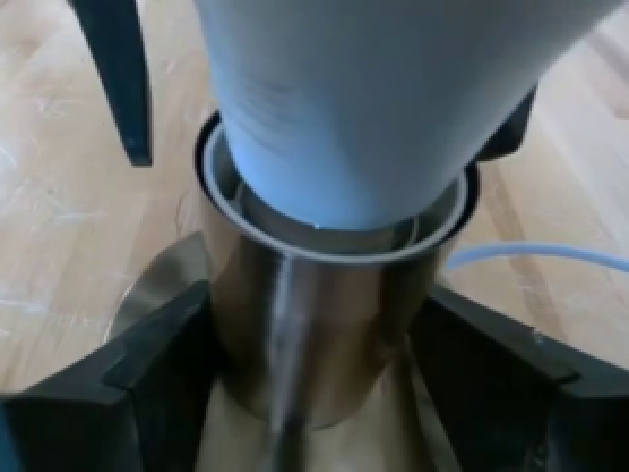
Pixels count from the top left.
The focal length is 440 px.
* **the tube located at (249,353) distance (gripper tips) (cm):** 2.5
